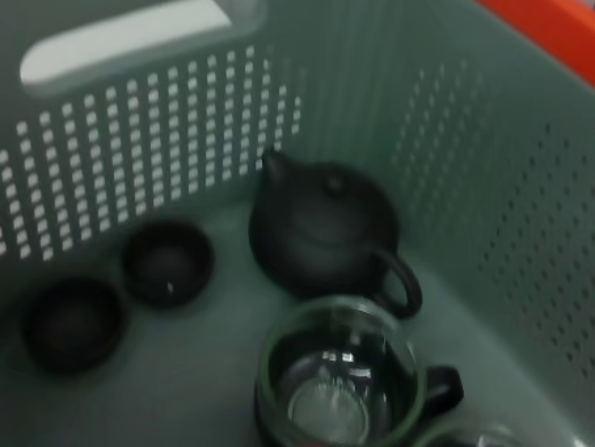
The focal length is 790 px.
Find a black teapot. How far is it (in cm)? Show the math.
Pixel: (324, 226)
Edge pixels: (252, 216), (395, 246)
Apparent size = √((395 - 252)² + (246 - 216)²) = 146 px
Actual size ≈ 7.8 cm
Depth = focal length · actual size / apparent size = 790 · 7.8 / 146 = 42.2 cm
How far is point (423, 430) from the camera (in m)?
0.38
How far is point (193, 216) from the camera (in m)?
0.44
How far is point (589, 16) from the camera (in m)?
0.31
